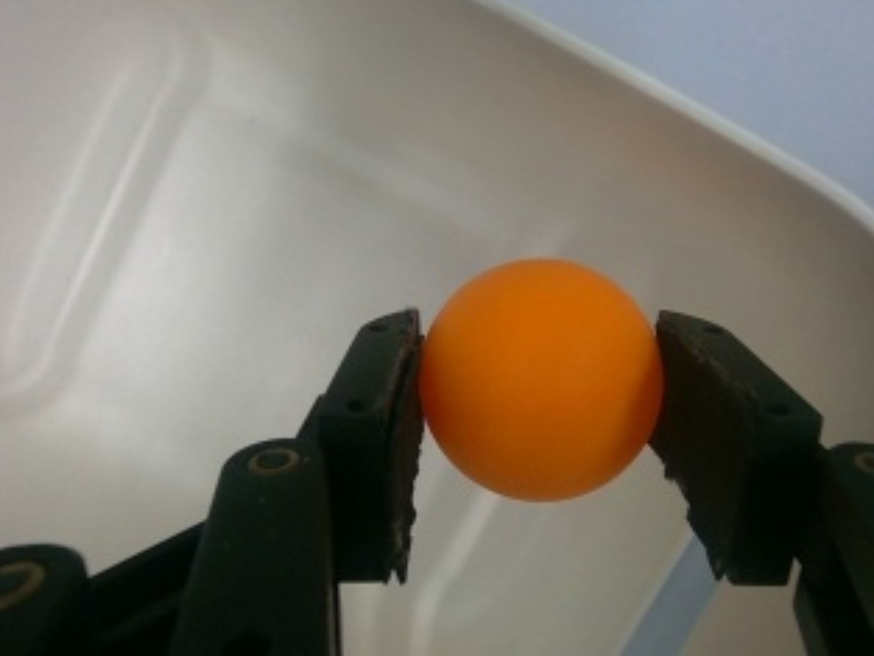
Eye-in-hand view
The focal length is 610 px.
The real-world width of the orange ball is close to 3 centimeters.
